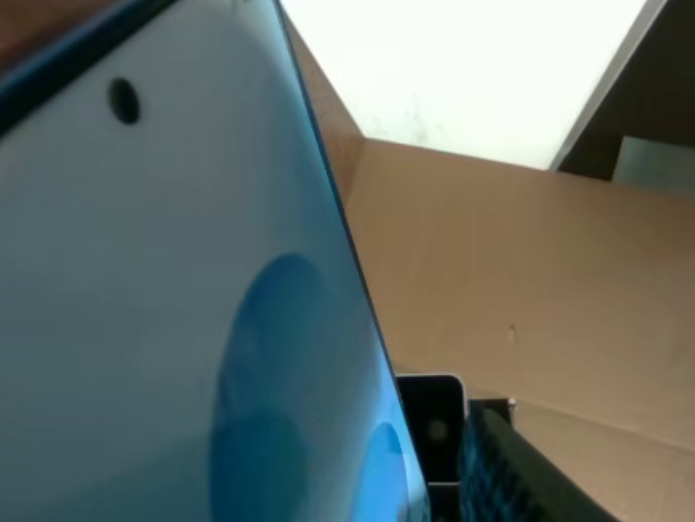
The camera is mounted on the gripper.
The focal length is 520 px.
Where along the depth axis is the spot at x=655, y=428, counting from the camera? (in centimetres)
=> 83.2
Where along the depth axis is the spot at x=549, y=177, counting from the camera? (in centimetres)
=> 92.0
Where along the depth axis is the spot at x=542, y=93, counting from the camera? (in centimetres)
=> 65.8
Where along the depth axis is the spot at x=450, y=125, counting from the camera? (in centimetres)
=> 84.6
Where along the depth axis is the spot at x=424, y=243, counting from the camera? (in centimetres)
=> 95.7
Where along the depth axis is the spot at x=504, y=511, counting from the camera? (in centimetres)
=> 6.6
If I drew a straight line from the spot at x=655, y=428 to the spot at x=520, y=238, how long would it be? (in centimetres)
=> 37.4
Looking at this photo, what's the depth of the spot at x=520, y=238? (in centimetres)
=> 91.5
